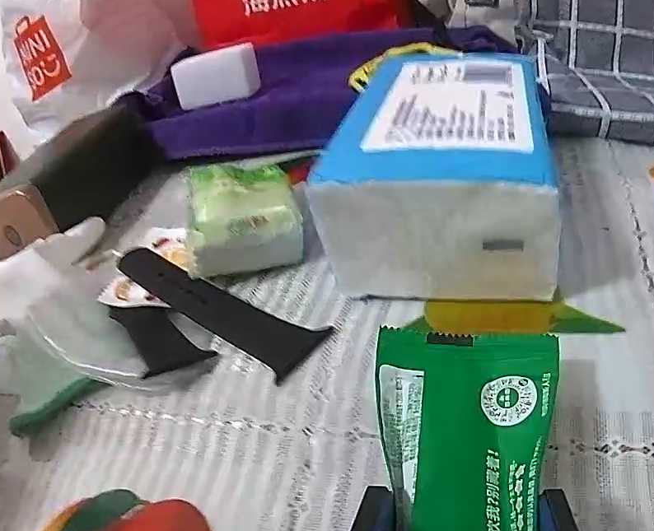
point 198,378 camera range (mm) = 195
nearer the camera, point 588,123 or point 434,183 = point 434,183
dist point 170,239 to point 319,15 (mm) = 334
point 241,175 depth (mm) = 275
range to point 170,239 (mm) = 273
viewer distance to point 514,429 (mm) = 116
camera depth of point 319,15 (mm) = 490
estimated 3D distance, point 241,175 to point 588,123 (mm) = 208
